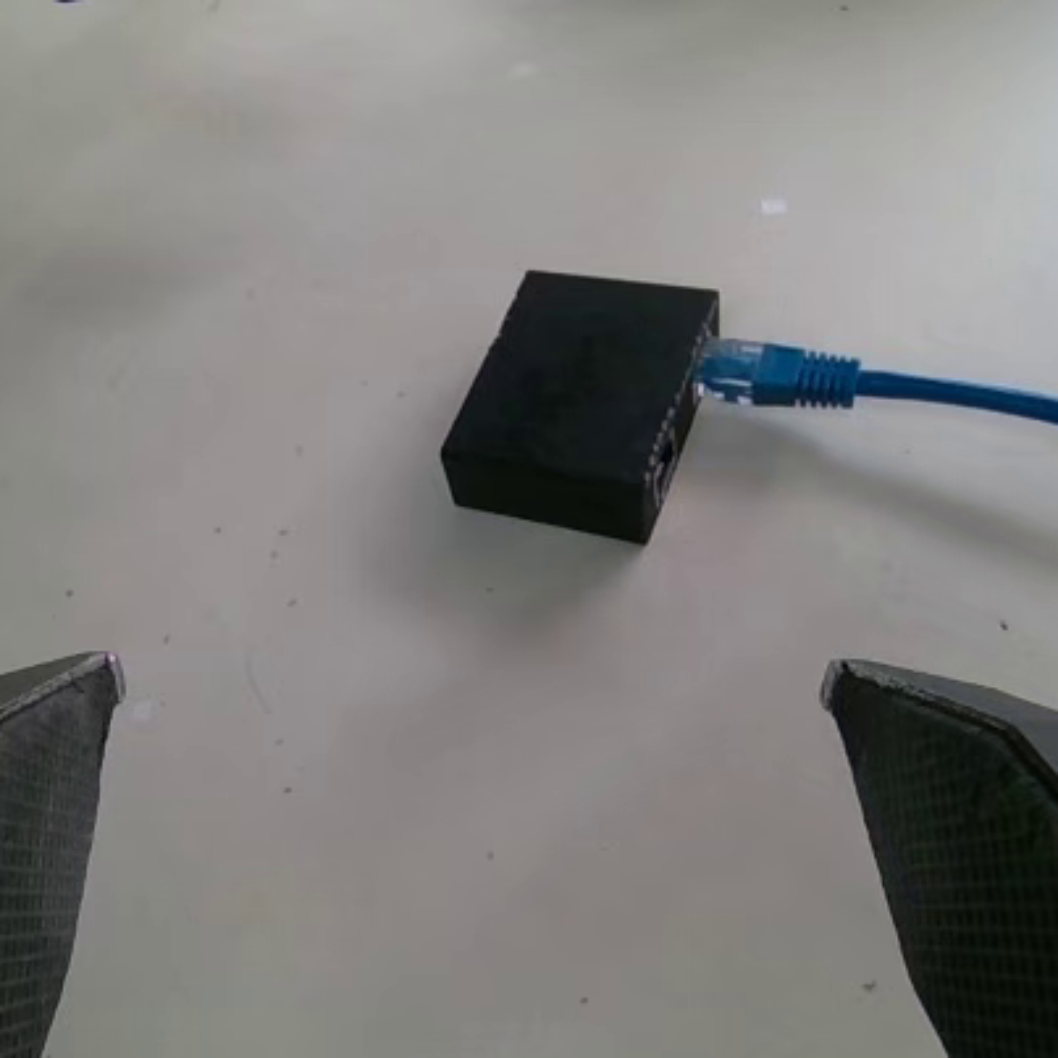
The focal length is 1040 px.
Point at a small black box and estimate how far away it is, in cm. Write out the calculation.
Position in the image: (571, 431)
Edge pixels: (479, 376), (692, 420)
Size in pixels = √((692 - 479)² + (420 - 376)²) = 217 px
Actual size ≈ 4.5 cm
Distance = focal length · actual size / size in pixels = 1040 · 4.5 / 217 = 21.6 cm
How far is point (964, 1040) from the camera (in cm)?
7.8
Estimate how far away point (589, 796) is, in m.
0.185
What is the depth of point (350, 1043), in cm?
17.2
